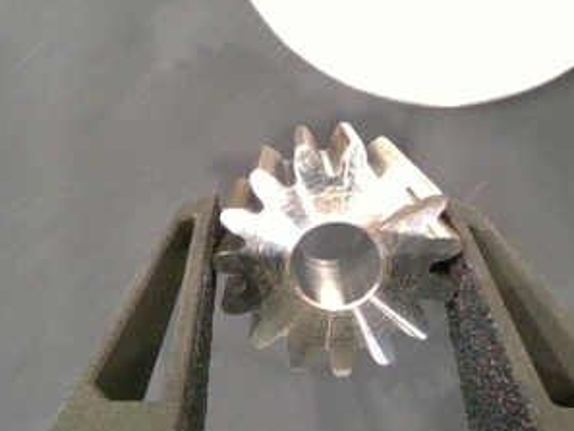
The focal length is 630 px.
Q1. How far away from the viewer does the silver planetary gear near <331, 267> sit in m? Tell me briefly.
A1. Estimated at 0.123 meters.

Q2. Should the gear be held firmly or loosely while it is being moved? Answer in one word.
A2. Firmly

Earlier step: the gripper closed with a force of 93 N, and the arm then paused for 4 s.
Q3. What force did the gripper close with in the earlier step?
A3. 93 N

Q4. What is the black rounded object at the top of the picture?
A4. It's white, not black; unclear what it is.

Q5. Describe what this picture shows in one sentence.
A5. A shiny silver gear with a round hole through its centre sits between two dark gripper fingers above a grey surface, with part of a white rounded object at the top.

